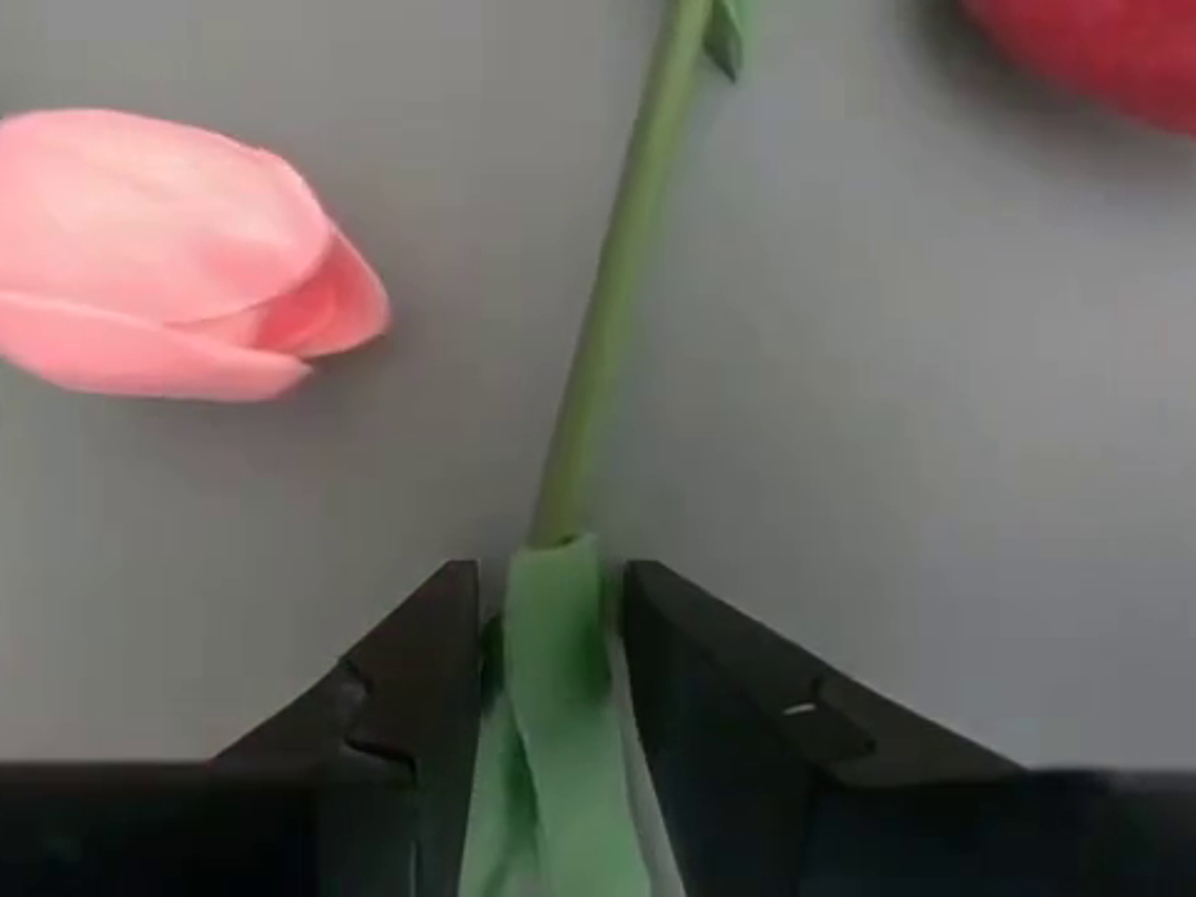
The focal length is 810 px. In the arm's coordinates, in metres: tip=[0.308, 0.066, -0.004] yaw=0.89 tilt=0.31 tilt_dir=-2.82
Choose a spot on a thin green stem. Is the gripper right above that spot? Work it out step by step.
Thin green stem: at (676, 53)
Spot straight below the gripper: (562, 588)
Offset right in the picture ≈ 0.011 m
Offset up in the picture ≈ 0.066 m
Picture right, in the arm's axes = (cos(yaw), sin(yaw)) = (cos(0.89), sin(0.89)) = (0.629, 0.777)
Picture up, in the arm's axes = (-sin(yaw), cos(yaw)) = (-0.777, 0.629)
Move = offset right * picture right + offset up * picture up = 0.011 * (0.629, 0.777) + 0.066 * (-0.777, 0.629) = (-0.044, 0.050) m
Goal = tip + move = (0.308, 0.066) + (-0.044, 0.050) = (0.264, 0.116) m
Length of the move = sqrt((-0.044)^2 + 0.050^2) = 0.067 m
Lined up (within 0.02 m)? 0.067 >= 0.02, so no
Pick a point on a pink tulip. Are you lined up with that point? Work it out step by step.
Pink tulip: at (163, 275)
Spot straight below the gripper: (562, 588)
Offset right in the picture ≈ -0.038 m
Offset up in the picture ≈ 0.041 m
Picture right, in the arm's axes = (cos(yaw), sin(yaw)) = (cos(0.89), sin(0.89)) = (0.629, 0.777)
Picture up, in the arm's axes = (-sin(yaw), cos(yaw)) = (-0.777, 0.629)
Move = offset right * picture right + offset up * picture up = -0.038 * (0.629, 0.777) + 0.041 * (-0.777, 0.629) = (-0.056, -0.004) m
Goal = tip + move = (0.308, 0.066) + (-0.056, -0.004) = (0.252, 0.062) m
Length of the move = sqrt((-0.056)^2 + (-0.004)^2) = 0.056 m
Lined up (within 0.02 m)? 0.056 >= 0.02, so no
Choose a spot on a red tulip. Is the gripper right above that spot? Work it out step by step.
Red tulip: at (1169, 58)
Spot straight below the gripper: (562, 588)
Offset right in the picture ≈ 0.053 m
Offset up in the picture ≈ 0.060 m
Picture right, in the arm's axes = (cos(yaw), sin(yaw)) = (cos(0.89), sin(0.89)) = (0.629, 0.777)
Picture up, in the arm's axes = (-sin(yaw), cos(yaw)) = (-0.777, 0.629)
Move = offset right * picture right + offset up * picture up = 0.053 * (0.629, 0.777) + 0.060 * (-0.777, 0.629) = (-0.013, 0.079) m
Goal = tip + move = (0.308, 0.066) + (-0.013, 0.079) = (0.295, 0.145) m
Length of the move = sqrt((-0.013)^2 + 0.079^2) = 0.080 m
Lined up (within 0.02 m)? 0.080 >= 0.02, so no
